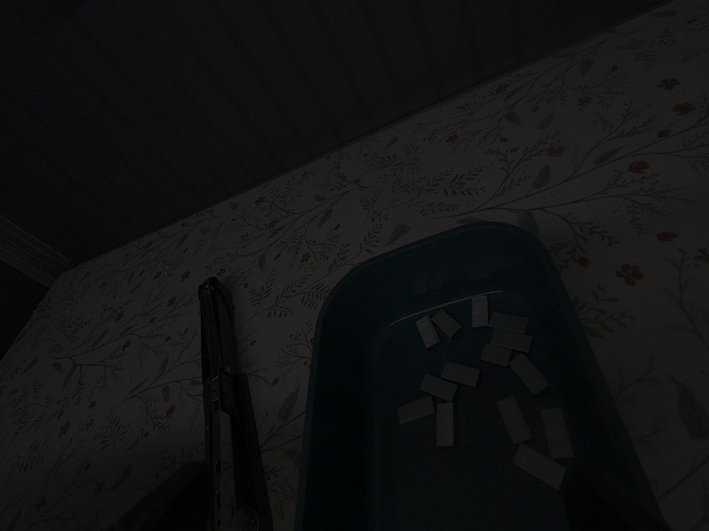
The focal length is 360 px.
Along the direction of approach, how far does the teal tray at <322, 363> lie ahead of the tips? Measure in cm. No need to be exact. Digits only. 14
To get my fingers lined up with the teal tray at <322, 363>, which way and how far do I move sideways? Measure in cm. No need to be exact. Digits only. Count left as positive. 4
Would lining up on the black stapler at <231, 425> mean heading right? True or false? false
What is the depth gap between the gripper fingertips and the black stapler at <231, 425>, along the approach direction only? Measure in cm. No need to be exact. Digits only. 16
